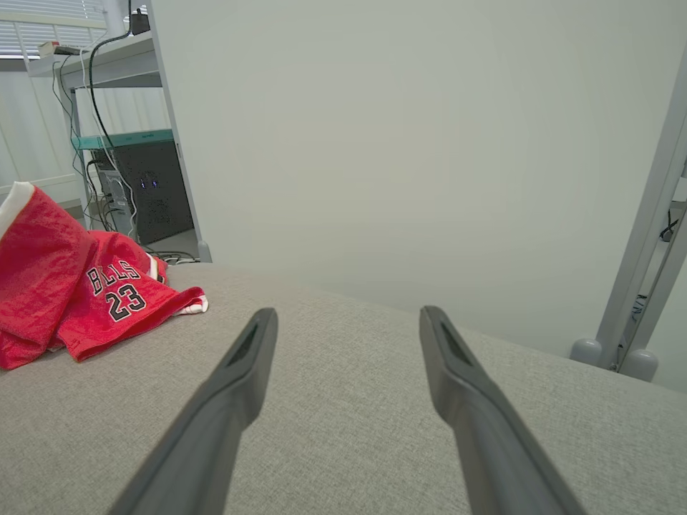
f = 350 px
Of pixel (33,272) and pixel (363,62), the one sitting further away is pixel (363,62).
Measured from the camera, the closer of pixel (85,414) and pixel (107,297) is pixel (85,414).
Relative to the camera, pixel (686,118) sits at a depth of 0.41 m.
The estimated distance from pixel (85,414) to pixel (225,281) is 0.26 m.
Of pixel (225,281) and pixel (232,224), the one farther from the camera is pixel (232,224).
